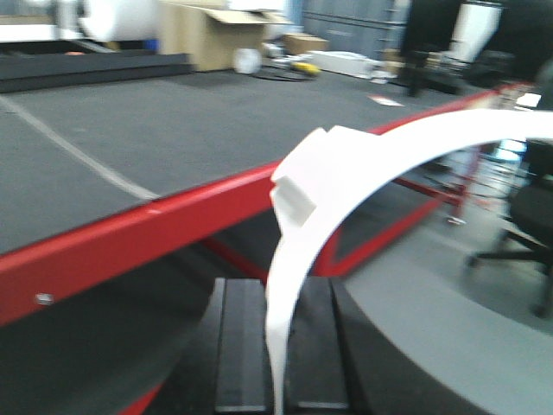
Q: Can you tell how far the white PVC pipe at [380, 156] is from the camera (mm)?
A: 110
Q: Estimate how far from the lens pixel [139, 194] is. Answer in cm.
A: 74.6
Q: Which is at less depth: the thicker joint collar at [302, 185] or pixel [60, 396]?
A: thicker joint collar at [302, 185]
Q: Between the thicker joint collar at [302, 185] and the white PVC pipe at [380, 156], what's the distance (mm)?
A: 22
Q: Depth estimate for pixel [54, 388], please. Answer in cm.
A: 140.6
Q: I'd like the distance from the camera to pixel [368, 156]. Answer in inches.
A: 4.4
